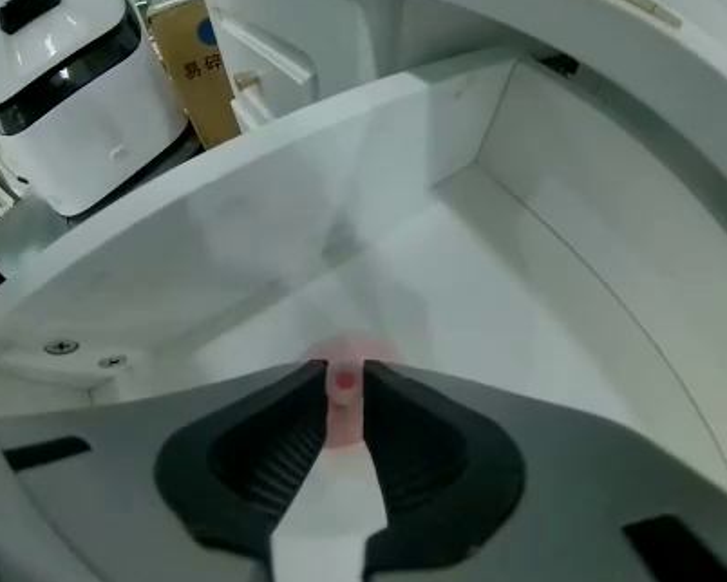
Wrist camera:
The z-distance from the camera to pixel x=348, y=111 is 8.2 cm.
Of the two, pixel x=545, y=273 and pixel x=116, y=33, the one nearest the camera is pixel x=545, y=273.
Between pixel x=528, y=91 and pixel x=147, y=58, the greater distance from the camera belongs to pixel x=147, y=58.
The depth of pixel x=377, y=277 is 14.7 cm.
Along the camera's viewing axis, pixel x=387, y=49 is 9.0 cm out.
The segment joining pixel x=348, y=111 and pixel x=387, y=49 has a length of 4.7 cm.
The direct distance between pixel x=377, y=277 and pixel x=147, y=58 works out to 95.4 cm.
